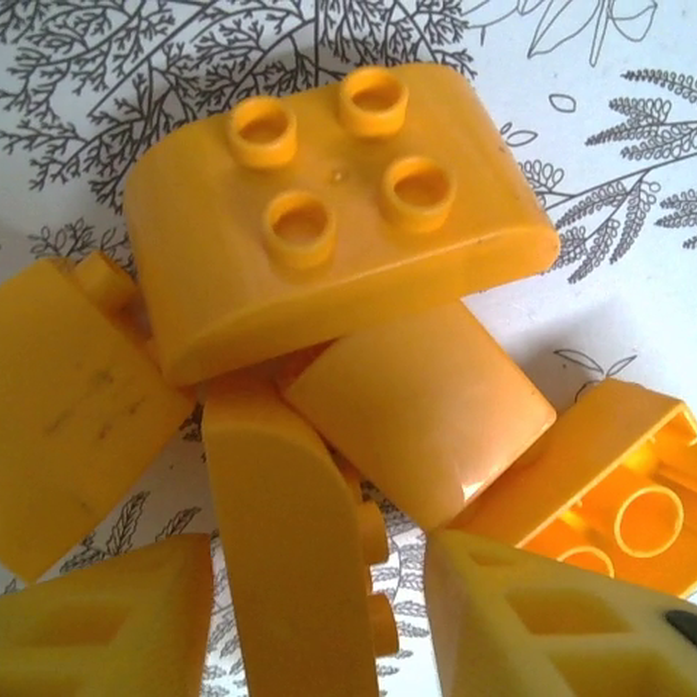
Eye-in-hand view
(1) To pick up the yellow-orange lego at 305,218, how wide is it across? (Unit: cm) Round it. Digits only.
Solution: 3
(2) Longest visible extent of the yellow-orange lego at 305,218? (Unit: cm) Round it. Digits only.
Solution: 6
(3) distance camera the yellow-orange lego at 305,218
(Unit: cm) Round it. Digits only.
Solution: 7
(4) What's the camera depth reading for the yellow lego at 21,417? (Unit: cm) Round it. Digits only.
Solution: 7
